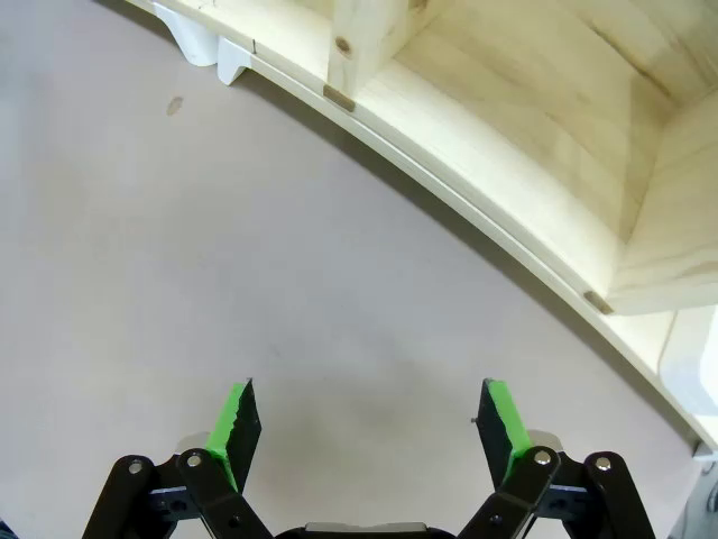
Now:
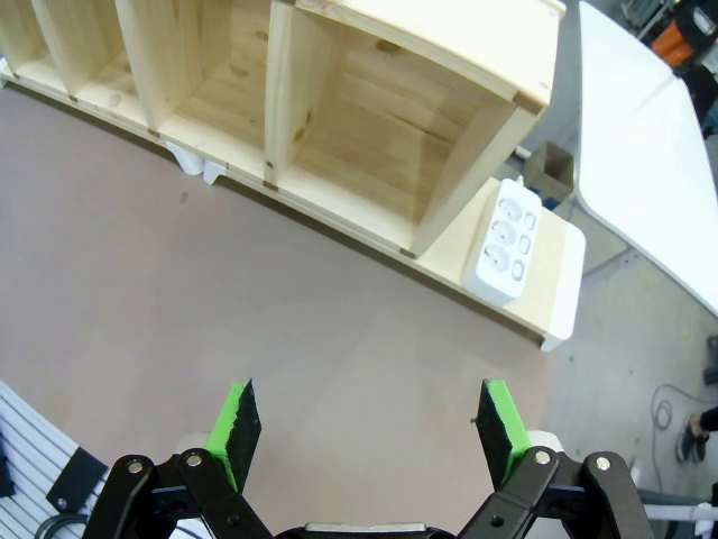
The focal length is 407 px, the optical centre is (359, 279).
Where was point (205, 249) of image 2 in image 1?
[194, 210]
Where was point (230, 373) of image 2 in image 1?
hidden
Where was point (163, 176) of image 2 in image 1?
[149, 65]
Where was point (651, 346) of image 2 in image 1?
out of view
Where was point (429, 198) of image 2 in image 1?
[643, 194]
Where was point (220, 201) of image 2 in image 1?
[242, 116]
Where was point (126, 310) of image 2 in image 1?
[46, 306]
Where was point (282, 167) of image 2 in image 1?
[370, 60]
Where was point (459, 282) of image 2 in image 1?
[655, 368]
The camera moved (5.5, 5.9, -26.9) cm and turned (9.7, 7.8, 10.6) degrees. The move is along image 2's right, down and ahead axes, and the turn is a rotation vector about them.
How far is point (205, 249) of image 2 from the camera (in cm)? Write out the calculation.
In image 1: (194, 210)
Lens distortion: too large to triangulate
Estimated depth ≈ 50.6 cm
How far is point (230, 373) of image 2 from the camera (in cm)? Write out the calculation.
In image 1: hidden, so can't triangulate
Estimated depth ≈ 46.0 cm
